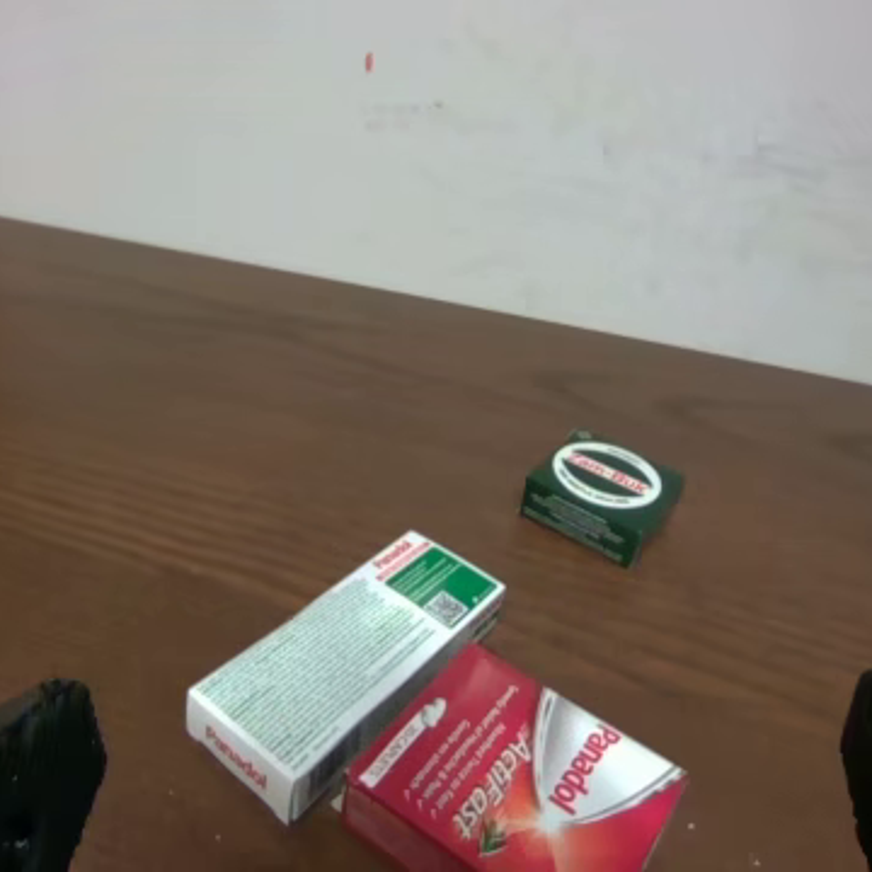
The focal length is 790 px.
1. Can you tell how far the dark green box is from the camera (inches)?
15
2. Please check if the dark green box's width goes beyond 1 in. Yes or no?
yes
